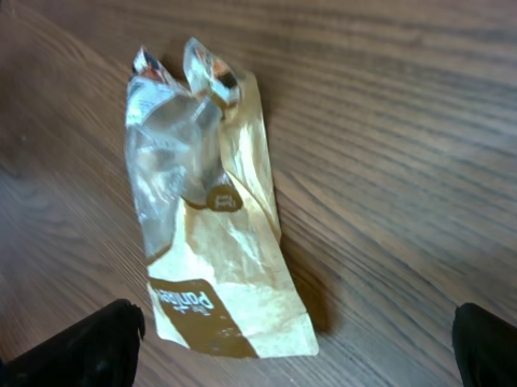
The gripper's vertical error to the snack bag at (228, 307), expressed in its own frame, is 0.075 m down.
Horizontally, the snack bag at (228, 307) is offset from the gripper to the left.
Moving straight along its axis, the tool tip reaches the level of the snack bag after 0.084 m.
